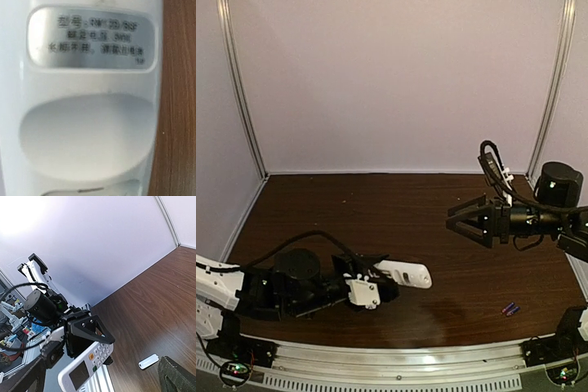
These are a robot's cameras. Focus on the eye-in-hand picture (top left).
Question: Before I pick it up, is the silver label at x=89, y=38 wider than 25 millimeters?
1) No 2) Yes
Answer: 1

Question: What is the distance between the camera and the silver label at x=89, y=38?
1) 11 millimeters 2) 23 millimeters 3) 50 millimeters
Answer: 3

